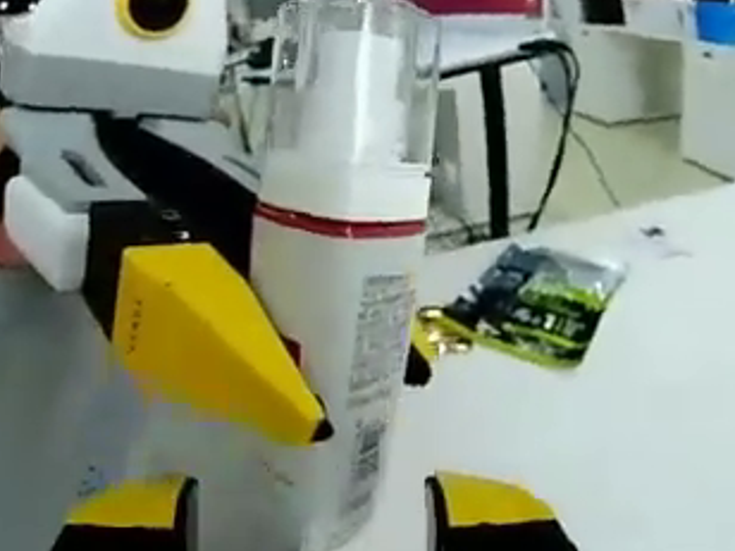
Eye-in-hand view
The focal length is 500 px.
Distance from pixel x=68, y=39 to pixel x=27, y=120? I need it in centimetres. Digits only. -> 2.8
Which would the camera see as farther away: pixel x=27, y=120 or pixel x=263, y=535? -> pixel x=263, y=535
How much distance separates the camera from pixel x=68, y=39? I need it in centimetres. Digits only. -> 11.9
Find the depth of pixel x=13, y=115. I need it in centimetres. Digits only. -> 11.7
